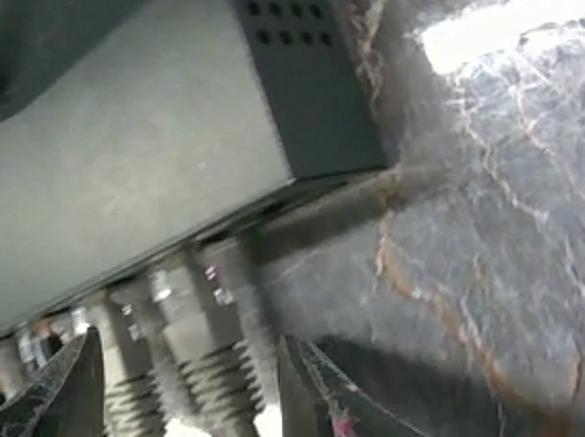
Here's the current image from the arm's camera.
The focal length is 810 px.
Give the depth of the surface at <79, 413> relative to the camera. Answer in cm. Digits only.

11.5

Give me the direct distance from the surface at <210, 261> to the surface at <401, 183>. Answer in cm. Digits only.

4.7

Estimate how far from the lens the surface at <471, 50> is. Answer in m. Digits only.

0.127

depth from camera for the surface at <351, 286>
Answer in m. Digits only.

0.147

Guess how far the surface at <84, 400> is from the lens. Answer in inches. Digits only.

4.7

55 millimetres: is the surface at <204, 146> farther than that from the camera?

yes

